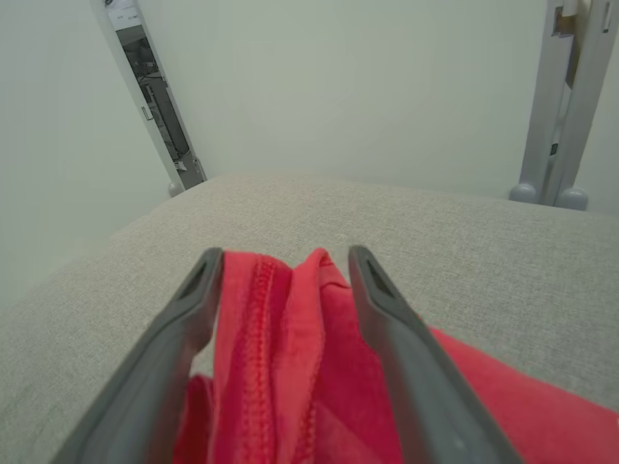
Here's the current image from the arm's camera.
Camera-to-point at (394,22) range (millimeters)? No need to be exact.
=> 548 mm
Camera-to-point at (485,294) range (millimeters)? No need to be exact.
=> 240 mm
Camera-to-point at (157,280) range (millimeters)? No need to be exact.
=> 320 mm
Camera-to-point at (431,123) range (millimeters)? No need to be exact.
=> 608 mm
Camera-to-point at (594,207) range (millimeters)? No need to be exact.
=> 537 mm
Camera-to-point at (100,182) range (millimeters)? No need to be exact.
=> 728 mm
What distance separates the point at (529,244) from the camera (millimeters)? No need to be exact.
=> 283 mm
